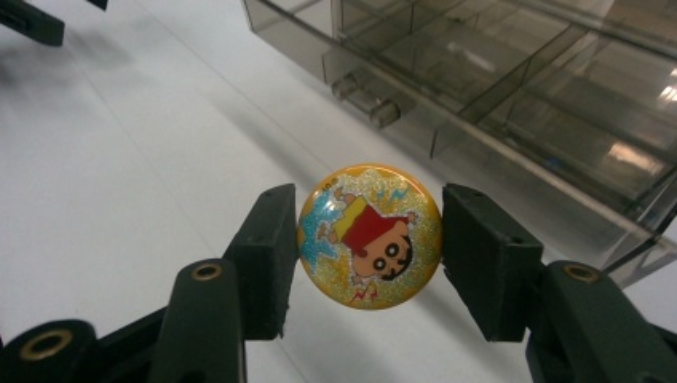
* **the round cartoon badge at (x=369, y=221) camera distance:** 86 mm
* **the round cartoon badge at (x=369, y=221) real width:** 37 mm
